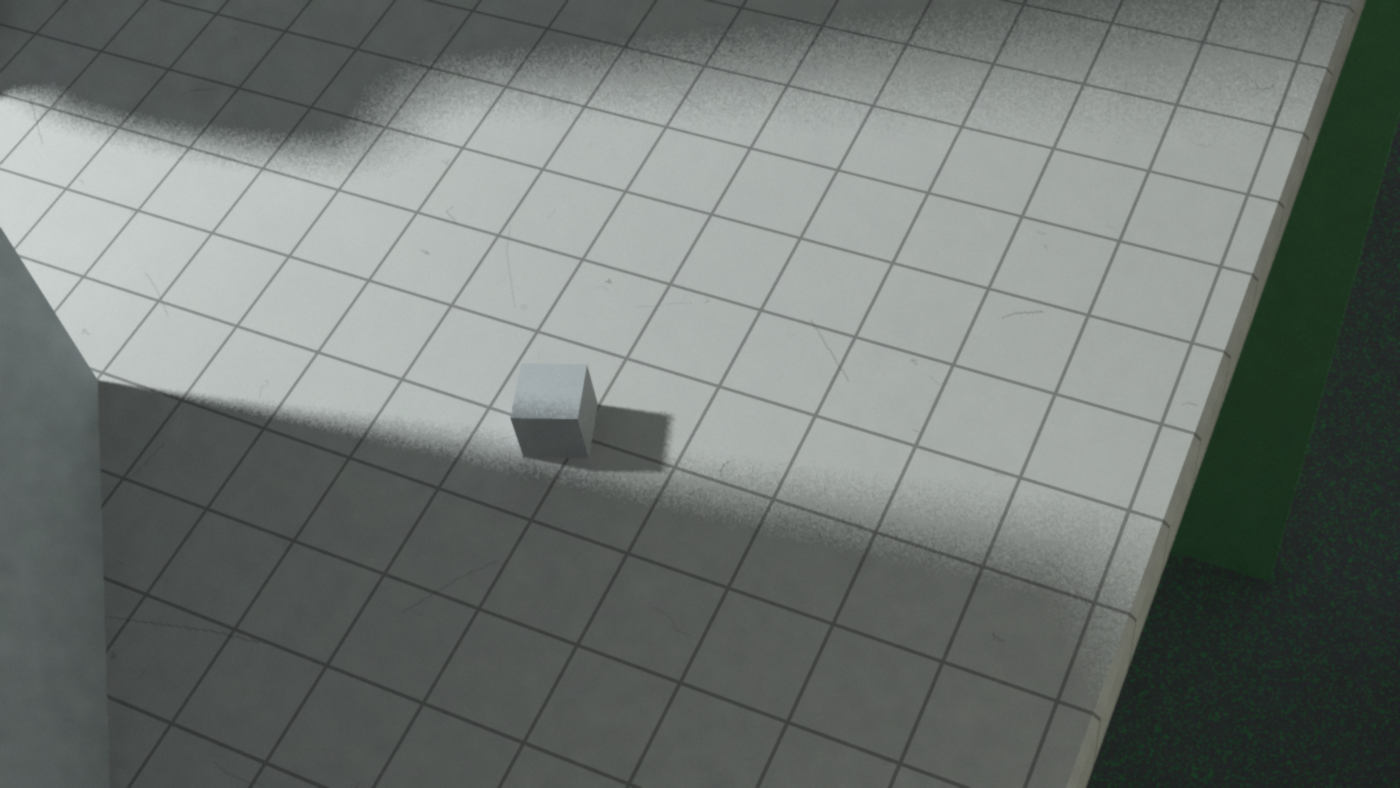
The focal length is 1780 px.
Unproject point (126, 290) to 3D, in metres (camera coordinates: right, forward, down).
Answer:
(-0.178, 0.553, -0.032)

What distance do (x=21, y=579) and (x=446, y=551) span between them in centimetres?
10.9

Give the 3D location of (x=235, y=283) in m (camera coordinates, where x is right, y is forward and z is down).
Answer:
(-0.144, 0.550, -0.034)

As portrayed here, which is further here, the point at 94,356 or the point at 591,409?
the point at 94,356

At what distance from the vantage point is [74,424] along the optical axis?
49.8 cm

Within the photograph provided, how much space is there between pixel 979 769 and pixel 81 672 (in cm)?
22.6

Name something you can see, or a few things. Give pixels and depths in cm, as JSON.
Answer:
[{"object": "cube", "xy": [554, 410], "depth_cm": 48.2}]

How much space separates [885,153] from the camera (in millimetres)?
551

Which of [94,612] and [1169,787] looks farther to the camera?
[1169,787]

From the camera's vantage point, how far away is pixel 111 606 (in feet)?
1.58

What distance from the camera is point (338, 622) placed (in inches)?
18.58

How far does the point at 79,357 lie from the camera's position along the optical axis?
0.52 m

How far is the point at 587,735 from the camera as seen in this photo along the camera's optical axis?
44.4 cm

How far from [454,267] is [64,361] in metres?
0.12

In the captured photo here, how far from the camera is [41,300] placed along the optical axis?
0.50 m

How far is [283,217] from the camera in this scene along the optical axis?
0.56 metres

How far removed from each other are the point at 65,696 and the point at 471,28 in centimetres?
27.5

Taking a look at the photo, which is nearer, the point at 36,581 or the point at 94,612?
the point at 36,581
